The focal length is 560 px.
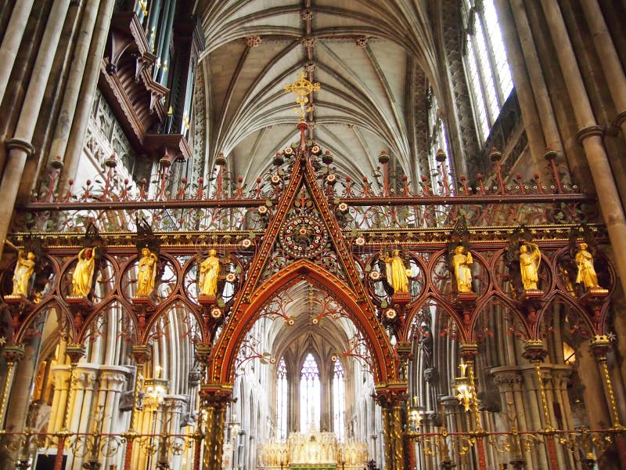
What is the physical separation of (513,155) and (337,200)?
5.57 m

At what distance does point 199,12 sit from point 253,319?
567 inches

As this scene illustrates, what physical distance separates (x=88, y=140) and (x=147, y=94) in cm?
252

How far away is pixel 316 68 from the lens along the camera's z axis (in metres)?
24.1

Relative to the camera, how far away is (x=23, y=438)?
22.1 feet

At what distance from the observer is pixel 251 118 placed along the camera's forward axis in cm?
2458

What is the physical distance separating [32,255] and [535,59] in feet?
27.0

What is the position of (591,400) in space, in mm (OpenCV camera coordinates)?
(3454, 2049, 6973)

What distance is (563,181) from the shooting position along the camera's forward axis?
8102mm

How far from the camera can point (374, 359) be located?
22.4ft

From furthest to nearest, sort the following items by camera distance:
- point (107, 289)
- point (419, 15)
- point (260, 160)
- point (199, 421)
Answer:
1. point (260, 160)
2. point (419, 15)
3. point (107, 289)
4. point (199, 421)

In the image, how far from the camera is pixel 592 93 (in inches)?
319

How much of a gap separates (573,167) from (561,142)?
1.94 feet

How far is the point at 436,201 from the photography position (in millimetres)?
7746

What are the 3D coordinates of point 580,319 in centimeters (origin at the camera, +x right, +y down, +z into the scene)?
(329, 104, 693)

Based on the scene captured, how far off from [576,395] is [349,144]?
15827 mm

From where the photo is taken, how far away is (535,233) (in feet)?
24.0

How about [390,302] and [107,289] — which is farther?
[107,289]

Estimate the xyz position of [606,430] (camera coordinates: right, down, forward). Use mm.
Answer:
(3232, 2154, 6211)

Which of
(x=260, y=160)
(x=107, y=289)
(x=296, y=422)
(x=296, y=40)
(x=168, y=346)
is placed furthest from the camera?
(x=296, y=422)

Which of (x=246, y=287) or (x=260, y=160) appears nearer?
(x=246, y=287)

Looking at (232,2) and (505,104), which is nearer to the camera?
(505,104)

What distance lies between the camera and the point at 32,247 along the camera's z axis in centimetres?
710
